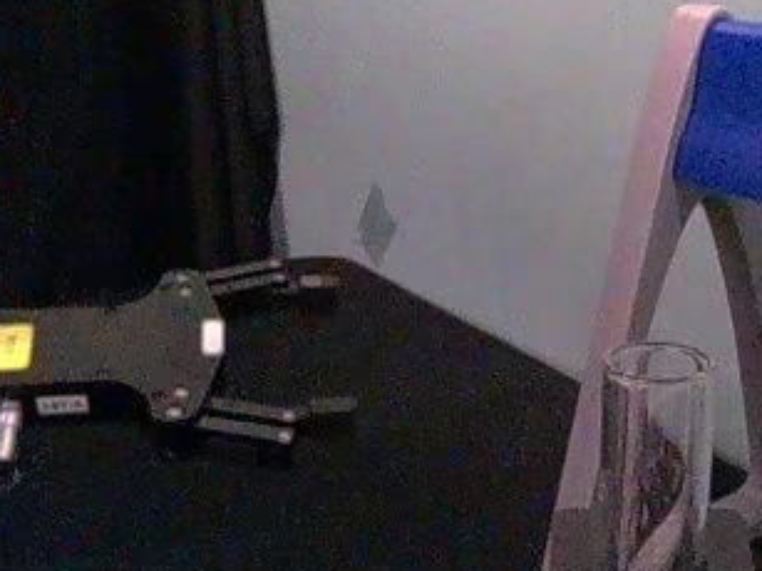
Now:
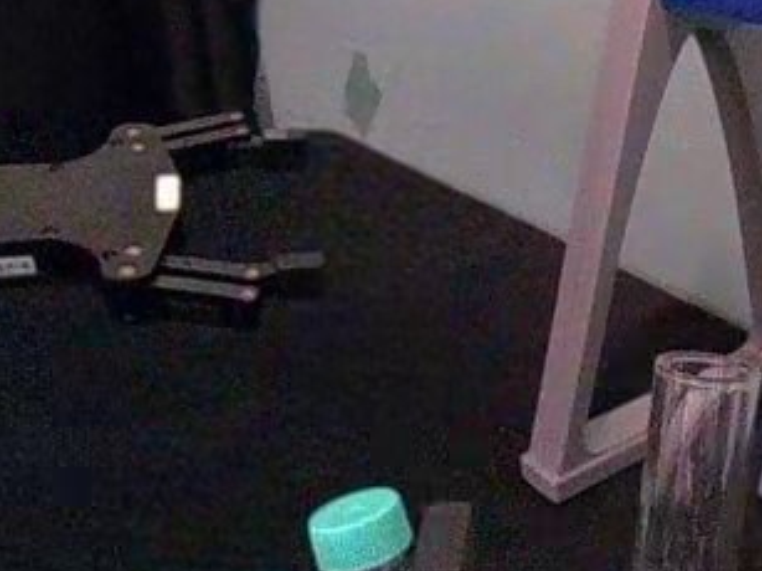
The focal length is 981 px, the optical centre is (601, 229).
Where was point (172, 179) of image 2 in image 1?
[217, 324]
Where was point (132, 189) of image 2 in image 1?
[180, 333]
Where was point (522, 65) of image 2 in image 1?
[534, 211]
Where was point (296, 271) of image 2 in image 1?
[330, 415]
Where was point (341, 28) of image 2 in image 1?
[360, 165]
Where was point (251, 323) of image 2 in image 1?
[286, 463]
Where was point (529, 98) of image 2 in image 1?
[541, 241]
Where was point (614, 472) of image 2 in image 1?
out of view
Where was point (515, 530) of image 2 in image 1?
out of view
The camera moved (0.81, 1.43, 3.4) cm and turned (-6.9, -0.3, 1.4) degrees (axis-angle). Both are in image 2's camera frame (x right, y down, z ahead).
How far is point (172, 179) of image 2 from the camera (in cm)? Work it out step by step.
Same point in image 1: (217, 324)
Lens distortion: small
Corrected for the turn = (217, 324) rotated by (6.9, 0.3, -1.4) degrees = (226, 215)
Parallax in x = 226 - 172 = 54 px
Pixels from centre = 226 - 601 = -375 px
Depth = (focal length * move right - pixels from centre * move ahead) / parallax = (981 * 0.81 - (-375) * 3.4) / 54 = (794.61 - (-1275)) / 54 = 2069.61 / 54 = 38.3 cm
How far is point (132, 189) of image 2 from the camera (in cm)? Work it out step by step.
Same point in image 1: (180, 333)
Lens distortion: small
Corrected for the turn = (180, 333) rotated by (6.9, 0.3, -1.4) degrees = (190, 224)
Parallax in x = 190 - 132 = 58 px
Pixels from centre = 190 - 601 = -411 px
Depth = (focal length * move right - pixels from centre * move ahead) / parallax = (981 * 0.81 - (-411) * 3.4) / 58 = (794.61 - (-1397.4)) / 58 = 2192.01 / 58 = 37.8 cm
